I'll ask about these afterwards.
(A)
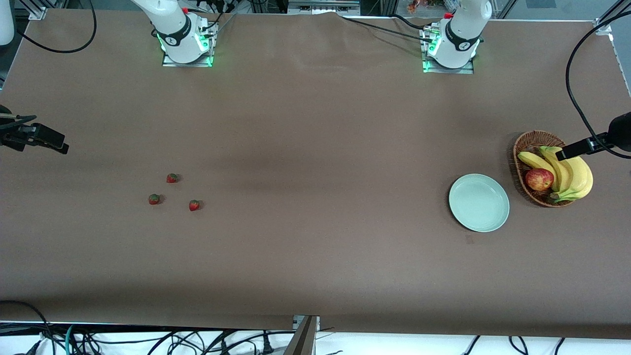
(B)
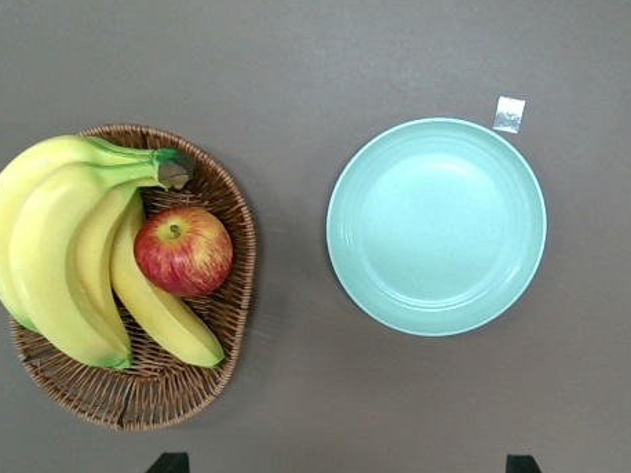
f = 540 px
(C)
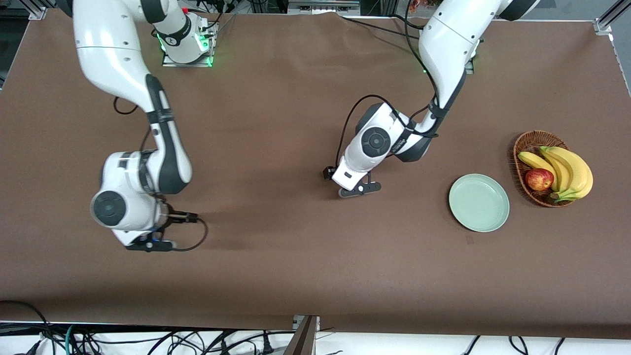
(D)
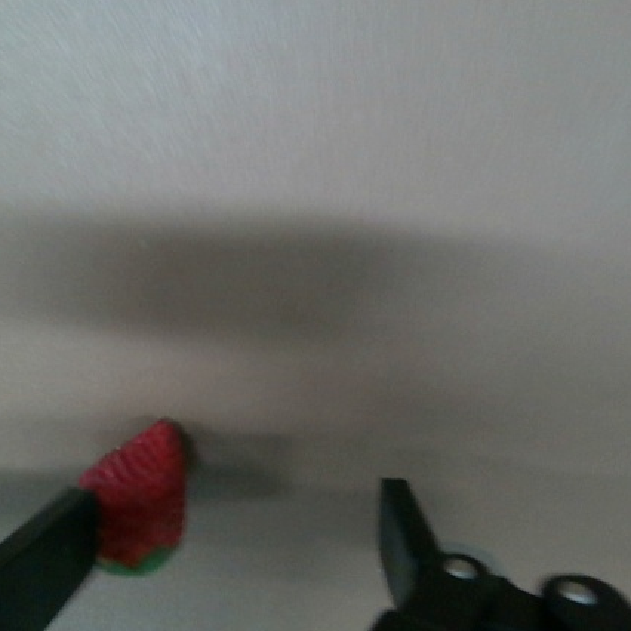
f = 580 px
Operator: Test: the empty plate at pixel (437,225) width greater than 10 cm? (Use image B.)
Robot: Yes
